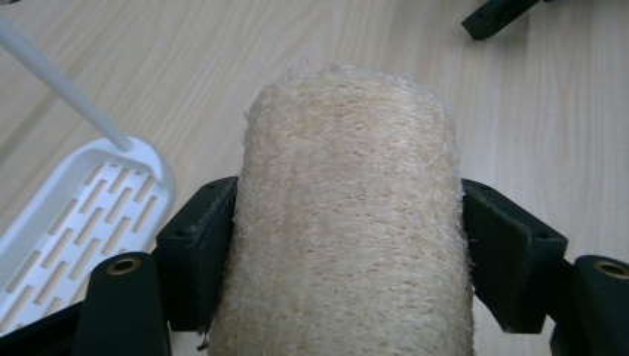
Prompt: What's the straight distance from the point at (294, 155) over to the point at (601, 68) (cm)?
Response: Around 25.4 cm

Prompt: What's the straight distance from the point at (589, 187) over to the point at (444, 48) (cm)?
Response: Around 12.5 cm

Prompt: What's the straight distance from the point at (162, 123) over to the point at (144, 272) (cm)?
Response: Around 17.0 cm

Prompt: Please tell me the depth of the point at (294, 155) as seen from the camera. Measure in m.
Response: Around 0.061 m

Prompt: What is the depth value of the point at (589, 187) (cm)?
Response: Around 17.6 cm

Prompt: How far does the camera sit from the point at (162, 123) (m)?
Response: Around 0.209 m

